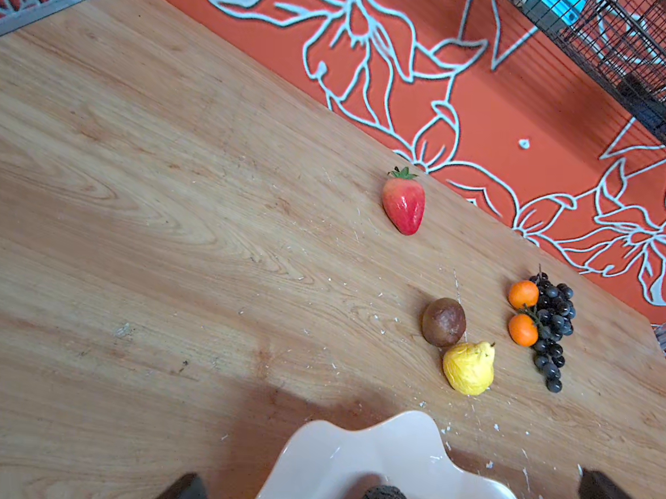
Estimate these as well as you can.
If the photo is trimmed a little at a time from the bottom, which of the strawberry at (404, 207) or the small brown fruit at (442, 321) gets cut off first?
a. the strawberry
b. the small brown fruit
b.
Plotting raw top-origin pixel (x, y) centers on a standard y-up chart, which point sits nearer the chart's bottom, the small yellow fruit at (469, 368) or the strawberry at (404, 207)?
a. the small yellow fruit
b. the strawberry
b.
